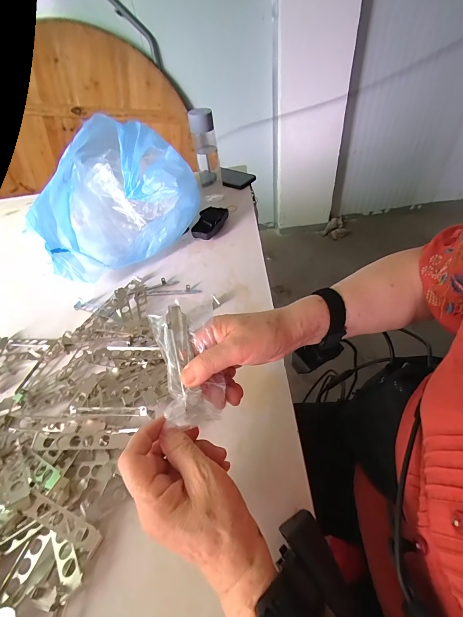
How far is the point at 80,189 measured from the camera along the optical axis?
612 millimetres

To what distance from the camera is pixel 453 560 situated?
0.190 m

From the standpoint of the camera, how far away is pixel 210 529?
20.8 cm

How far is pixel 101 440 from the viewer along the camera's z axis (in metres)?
0.338

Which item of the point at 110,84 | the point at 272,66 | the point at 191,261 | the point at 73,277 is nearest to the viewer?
the point at 73,277

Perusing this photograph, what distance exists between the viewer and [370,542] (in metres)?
0.338

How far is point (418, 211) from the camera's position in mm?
1602

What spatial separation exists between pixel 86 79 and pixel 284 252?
3.962 ft

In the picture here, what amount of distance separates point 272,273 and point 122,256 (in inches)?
46.09

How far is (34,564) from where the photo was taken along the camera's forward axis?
27.9 centimetres

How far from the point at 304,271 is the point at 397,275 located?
4.448ft

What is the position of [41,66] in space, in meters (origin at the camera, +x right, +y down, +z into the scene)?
(-0.756, -0.962, 1.139)

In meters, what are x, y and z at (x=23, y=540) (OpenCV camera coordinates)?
(-0.208, 0.233, 0.286)

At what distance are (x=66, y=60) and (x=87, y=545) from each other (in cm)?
158.5

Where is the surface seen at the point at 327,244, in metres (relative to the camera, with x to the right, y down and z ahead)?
(0.560, -0.371, 1.668)

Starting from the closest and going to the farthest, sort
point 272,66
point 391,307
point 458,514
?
point 458,514 → point 391,307 → point 272,66

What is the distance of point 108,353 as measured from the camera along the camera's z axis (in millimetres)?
436

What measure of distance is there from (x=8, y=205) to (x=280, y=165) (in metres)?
1.241

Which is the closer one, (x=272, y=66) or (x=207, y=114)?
(x=207, y=114)

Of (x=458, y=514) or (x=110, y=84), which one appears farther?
(x=110, y=84)

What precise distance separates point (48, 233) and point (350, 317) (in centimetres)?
51.5

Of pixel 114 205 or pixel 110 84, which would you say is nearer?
pixel 114 205

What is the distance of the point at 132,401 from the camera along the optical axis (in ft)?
1.253
